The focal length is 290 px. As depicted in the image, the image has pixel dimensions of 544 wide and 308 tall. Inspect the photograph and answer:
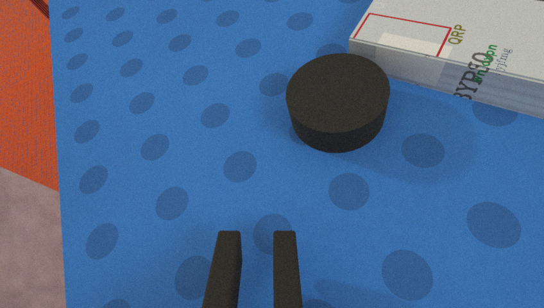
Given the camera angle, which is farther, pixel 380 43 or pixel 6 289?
pixel 6 289

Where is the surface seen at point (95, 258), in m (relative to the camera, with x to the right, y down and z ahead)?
(-0.094, 0.056, 0.152)

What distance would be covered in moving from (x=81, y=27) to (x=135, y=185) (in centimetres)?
19.7

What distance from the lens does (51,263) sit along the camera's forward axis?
1.862 ft

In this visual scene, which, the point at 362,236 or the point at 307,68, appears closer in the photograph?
the point at 362,236

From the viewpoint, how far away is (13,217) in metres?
0.54

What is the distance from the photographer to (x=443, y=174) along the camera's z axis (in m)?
0.14

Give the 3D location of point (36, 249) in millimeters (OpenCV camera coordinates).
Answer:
(-453, 185, 553)

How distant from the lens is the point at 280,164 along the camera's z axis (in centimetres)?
15.6

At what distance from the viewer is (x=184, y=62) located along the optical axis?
0.701ft

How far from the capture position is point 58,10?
296 mm

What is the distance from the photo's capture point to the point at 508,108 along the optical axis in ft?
0.47

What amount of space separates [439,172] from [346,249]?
0.06 meters

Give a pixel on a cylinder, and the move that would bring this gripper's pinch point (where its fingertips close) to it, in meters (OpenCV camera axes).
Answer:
(338,102), offset (0.039, -0.064, 0.022)

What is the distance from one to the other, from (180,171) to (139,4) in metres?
0.19

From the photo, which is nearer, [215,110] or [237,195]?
[237,195]

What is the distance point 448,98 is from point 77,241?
0.22 m

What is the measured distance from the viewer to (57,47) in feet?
0.86
